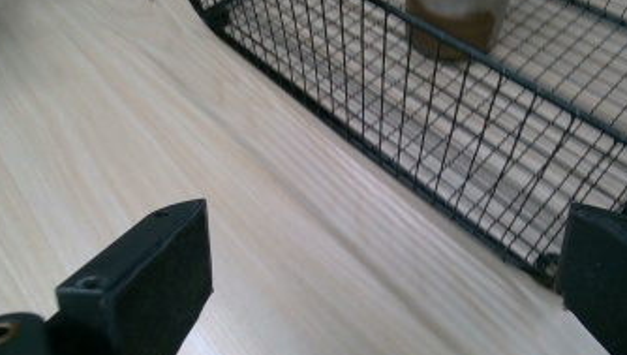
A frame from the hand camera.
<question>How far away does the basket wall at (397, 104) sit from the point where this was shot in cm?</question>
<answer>26.3 cm</answer>
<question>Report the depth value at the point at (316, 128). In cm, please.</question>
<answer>26.4 cm</answer>
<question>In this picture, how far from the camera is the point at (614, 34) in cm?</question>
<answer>27.2 cm</answer>
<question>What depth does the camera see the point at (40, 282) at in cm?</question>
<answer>23.0 cm</answer>
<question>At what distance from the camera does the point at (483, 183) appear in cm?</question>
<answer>22.4 cm</answer>
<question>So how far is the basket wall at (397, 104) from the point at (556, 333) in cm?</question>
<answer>15.8 cm</answer>
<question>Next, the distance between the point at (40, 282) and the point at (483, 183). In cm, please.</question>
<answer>25.0 cm</answer>
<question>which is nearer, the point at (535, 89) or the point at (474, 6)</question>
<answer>the point at (535, 89)</answer>
